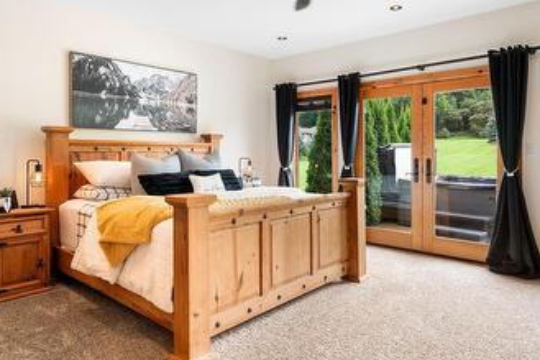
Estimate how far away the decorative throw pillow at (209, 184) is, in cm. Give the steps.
Opposite edges: (190, 183), (223, 183)
Actual span ≈ 32.5 cm
Span in the image = 223 - 190 = 33 px
Focal length ≈ 390 px
Depth = focal length * actual span / span in the image = 390 * 32.5 / 33 = 384.1 cm
